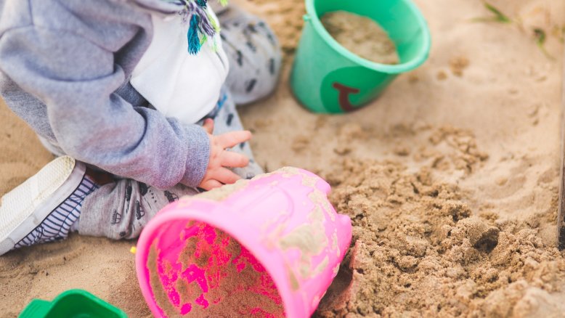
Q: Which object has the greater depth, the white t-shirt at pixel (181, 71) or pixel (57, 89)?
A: white t-shirt at pixel (181, 71)
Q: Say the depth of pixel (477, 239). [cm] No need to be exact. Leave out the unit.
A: 100
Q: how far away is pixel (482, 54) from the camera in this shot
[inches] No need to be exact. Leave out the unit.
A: 52
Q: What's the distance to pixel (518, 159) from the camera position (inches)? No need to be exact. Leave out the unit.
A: 45
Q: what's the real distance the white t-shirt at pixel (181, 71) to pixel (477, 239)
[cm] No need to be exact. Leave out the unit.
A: 44
